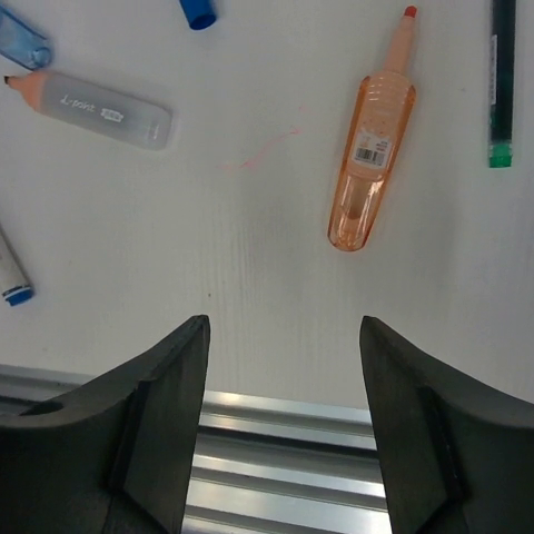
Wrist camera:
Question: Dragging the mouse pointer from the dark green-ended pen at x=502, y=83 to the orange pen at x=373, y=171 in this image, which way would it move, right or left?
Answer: Left

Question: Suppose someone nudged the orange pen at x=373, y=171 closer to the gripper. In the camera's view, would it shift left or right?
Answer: Left

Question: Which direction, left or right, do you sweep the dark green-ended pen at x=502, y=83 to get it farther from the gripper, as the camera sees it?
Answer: Right

